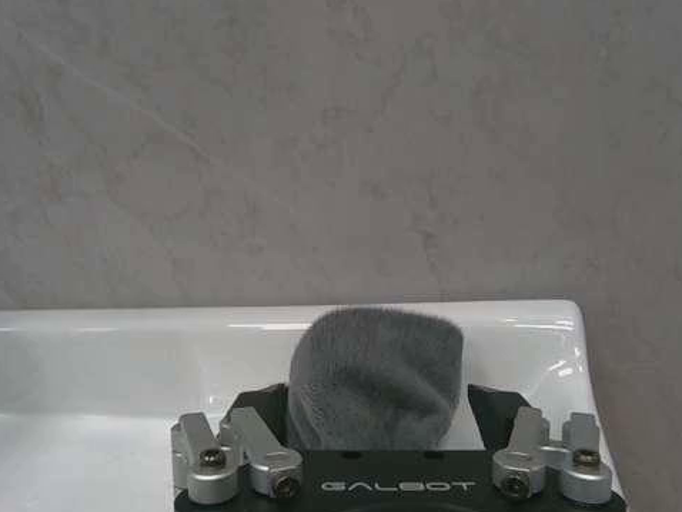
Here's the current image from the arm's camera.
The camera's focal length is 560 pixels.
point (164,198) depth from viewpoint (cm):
33
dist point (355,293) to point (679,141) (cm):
19
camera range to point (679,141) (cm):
27
